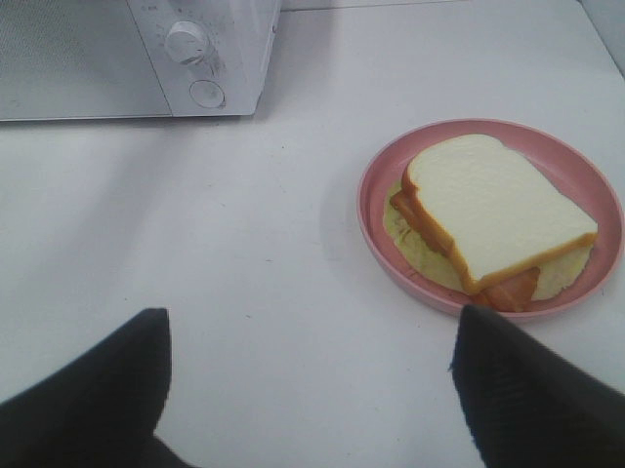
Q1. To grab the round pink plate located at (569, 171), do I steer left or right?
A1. right

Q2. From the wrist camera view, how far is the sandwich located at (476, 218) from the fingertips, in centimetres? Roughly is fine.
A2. around 28 cm

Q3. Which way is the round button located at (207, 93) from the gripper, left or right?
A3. left

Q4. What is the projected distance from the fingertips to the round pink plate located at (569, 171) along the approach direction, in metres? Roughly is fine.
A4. around 0.32 m

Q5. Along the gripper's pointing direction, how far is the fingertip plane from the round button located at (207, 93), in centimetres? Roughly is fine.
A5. around 42 cm

